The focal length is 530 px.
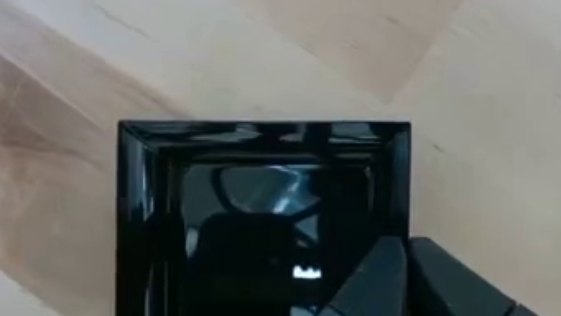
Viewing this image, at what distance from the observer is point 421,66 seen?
12.2cm

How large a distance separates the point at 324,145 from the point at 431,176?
1.03 inches

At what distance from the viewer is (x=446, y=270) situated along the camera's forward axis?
8.4 cm

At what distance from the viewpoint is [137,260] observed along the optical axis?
0.122m

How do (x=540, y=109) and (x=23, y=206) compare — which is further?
(x=23, y=206)

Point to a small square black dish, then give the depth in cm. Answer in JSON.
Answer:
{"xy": [254, 252], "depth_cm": 12.3}

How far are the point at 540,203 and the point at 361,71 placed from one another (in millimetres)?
51

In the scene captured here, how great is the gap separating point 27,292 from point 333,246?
79 mm

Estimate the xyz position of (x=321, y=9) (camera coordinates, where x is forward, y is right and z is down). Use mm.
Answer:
(128, 10, -35)

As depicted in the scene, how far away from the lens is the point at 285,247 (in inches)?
4.78

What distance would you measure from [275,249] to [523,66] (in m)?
0.070

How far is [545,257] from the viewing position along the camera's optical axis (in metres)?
0.113

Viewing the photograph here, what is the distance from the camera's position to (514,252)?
0.115m

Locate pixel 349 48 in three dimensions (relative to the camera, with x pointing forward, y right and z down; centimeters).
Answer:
(12.6, 1.7, -2.6)

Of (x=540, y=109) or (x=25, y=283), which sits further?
(x=25, y=283)

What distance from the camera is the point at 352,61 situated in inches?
4.95

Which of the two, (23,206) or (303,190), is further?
(23,206)

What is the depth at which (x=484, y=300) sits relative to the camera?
0.072 meters
